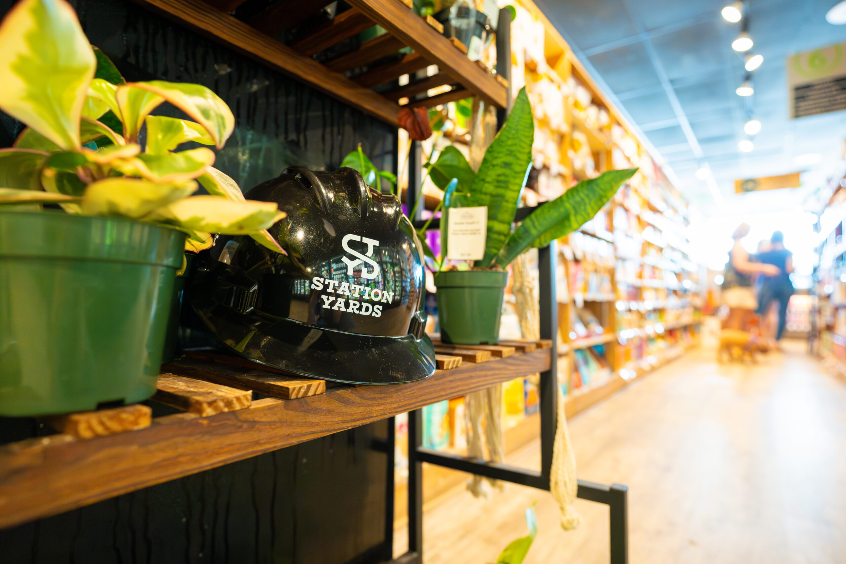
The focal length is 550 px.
the point at (95,258) observed depth - 35.4 centimetres.
depth to the printed price tag seen at (466,233) - 75.9 centimetres.
greater camera distance (the snake plant leaf seen at (503,175), the black hard hat seen at (323,285)) - The snake plant leaf.
estimated depth of the potted plant seen at (501,238) - 78.7 centimetres.
